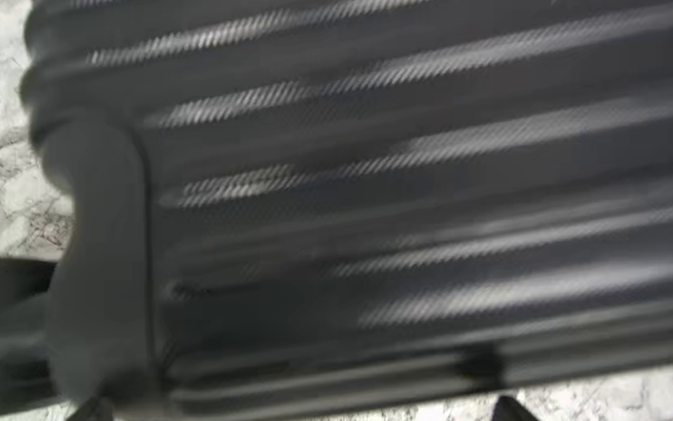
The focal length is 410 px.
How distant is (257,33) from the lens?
0.338ft

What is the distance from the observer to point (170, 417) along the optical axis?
0.311ft

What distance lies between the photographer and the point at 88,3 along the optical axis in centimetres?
10.4

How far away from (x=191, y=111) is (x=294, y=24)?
0.113 feet

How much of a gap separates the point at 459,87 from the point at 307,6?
0.043 meters

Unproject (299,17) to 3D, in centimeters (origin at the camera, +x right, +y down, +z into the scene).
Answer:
(-1.0, -4.8, 10.4)

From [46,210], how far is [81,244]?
0.276m

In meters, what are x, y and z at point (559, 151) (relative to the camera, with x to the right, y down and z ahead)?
(0.049, -0.013, 0.098)

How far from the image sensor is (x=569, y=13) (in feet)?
0.344

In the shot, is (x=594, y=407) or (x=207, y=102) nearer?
(x=207, y=102)

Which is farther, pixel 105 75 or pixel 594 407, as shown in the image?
pixel 594 407

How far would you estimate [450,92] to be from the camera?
100 millimetres

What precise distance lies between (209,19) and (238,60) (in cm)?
1.5

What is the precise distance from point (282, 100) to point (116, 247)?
0.173ft

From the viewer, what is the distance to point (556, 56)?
0.103 m

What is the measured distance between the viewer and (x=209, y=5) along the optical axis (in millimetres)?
105

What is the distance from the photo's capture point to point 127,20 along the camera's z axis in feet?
0.339

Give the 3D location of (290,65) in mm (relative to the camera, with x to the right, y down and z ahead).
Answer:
(-12, -35, 101)

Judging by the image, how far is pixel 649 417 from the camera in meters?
0.284

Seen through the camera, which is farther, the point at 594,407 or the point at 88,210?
the point at 594,407

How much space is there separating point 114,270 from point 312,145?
0.055 m
